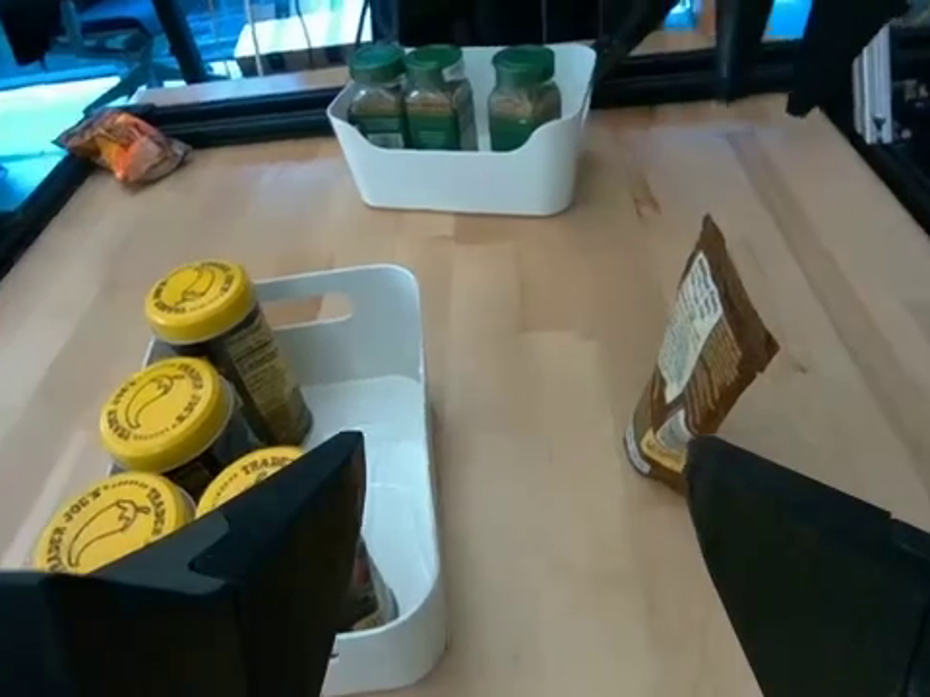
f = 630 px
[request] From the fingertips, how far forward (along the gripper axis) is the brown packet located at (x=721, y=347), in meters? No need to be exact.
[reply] About 0.13 m.
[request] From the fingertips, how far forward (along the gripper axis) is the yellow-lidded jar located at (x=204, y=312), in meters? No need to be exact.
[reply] About 0.17 m.
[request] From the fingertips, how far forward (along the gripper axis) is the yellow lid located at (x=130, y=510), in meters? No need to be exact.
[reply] About 0.08 m.
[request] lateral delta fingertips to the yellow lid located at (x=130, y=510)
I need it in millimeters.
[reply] It comes to 117 mm to the left.
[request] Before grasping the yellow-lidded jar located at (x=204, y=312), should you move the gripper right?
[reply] No
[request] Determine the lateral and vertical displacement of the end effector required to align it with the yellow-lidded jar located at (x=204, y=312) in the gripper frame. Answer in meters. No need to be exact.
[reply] Shift 0.12 m to the left and 0.02 m down.
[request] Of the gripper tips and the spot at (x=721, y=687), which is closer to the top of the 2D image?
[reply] The gripper tips are closer to the top edge than the spot at (x=721, y=687).
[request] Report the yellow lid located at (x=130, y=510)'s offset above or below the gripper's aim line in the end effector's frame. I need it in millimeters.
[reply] The up/down move of the end effector in its own frame that lines it up with the yellow lid located at (x=130, y=510) is 63 mm down.
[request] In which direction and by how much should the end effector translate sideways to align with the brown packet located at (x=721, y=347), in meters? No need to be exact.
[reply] That's 0.09 m to the right.
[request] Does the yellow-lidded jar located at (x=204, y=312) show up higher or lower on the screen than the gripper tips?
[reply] The yellow-lidded jar located at (x=204, y=312) is higher in the picture.
